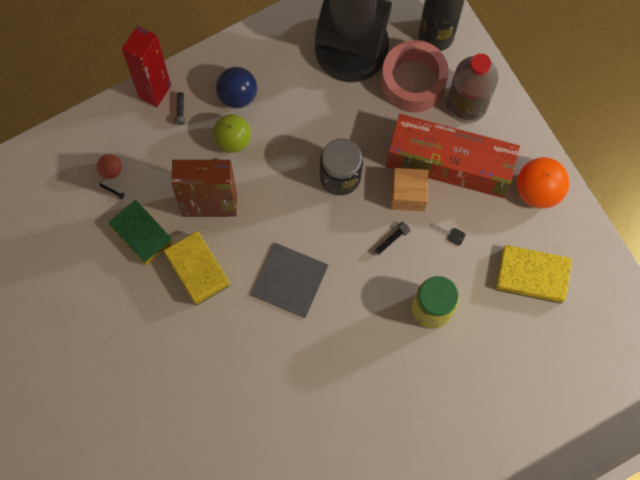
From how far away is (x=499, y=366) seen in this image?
1890 millimetres

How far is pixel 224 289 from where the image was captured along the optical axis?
191.7 cm

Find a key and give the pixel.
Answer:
(452, 234)

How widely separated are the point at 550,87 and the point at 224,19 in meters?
0.82

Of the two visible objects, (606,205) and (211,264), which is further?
(606,205)

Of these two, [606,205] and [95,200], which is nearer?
[95,200]

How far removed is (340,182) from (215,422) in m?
0.41

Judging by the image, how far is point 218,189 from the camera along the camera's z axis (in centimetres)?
180.9

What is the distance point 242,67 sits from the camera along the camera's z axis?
1966 mm

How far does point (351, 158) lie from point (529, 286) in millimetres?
337

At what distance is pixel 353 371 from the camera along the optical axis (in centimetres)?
188.6

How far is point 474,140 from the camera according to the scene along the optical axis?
1.91 metres

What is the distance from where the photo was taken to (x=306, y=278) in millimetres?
1918

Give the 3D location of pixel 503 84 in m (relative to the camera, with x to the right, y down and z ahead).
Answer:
(0.299, -0.253, 2.011)

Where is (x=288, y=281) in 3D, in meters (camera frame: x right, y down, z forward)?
(-0.049, 0.064, 1.917)

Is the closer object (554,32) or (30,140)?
(30,140)

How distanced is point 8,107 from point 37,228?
113.6 centimetres

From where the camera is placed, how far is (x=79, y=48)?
3032mm

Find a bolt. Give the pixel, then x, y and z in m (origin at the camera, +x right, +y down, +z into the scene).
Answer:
(180, 109), at (-0.223, -0.209, 1.980)
